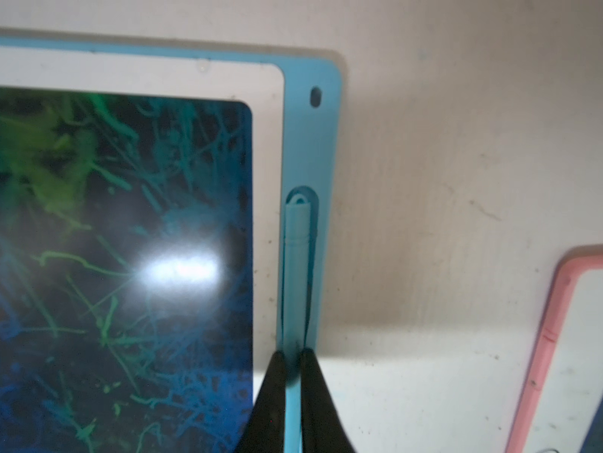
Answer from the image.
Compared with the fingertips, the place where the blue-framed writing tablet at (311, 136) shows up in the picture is higher.
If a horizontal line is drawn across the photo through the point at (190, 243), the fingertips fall below it.
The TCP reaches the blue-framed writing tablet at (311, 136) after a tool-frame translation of 7 mm to the right, 76 mm up and 16 mm forward.
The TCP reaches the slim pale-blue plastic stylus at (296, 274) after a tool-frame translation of 3 mm to the right, 34 mm up and 9 mm forward.
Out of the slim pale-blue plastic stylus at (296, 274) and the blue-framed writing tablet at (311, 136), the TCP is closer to the slim pale-blue plastic stylus.
